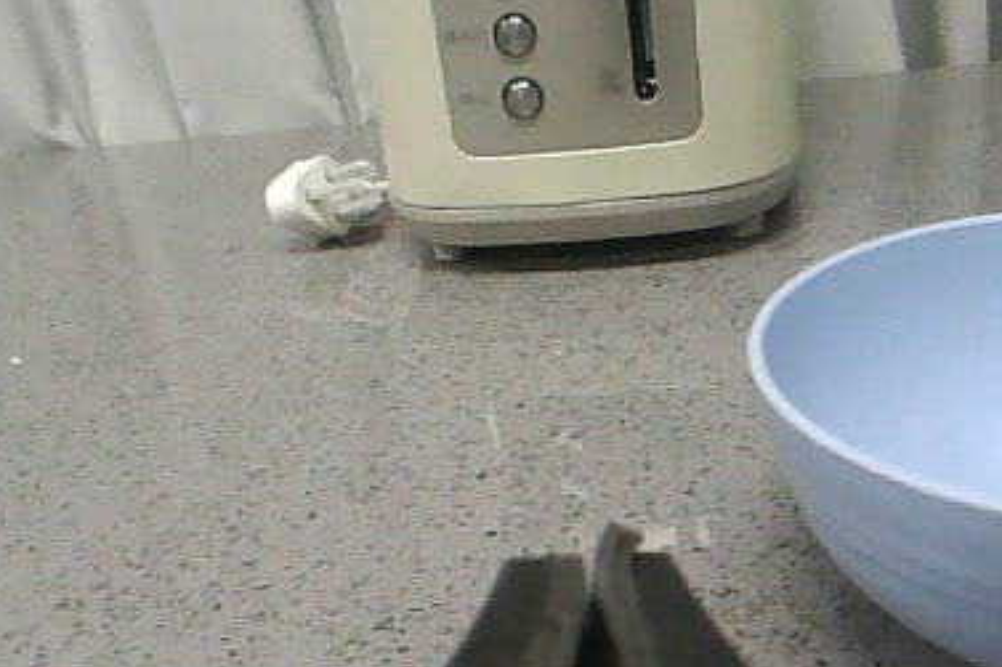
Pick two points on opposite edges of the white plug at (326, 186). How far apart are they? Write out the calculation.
True size: about 3.1 cm
Endpoints: (326, 158), (326, 237)
Size in the image = 237 - 158 = 79 px
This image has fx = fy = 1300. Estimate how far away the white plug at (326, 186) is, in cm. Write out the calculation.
Distance from the camera = focal length * true size / size in the image = 1300 * 3.1 / 79 = 51.0 cm
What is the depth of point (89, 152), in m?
0.70
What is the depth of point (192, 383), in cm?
40.5
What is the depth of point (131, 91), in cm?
70.0
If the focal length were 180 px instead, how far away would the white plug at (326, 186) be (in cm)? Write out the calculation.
Distance from the camera = focal length * true size / size in the image = 180 * 3.1 / 79 = 7.1 cm
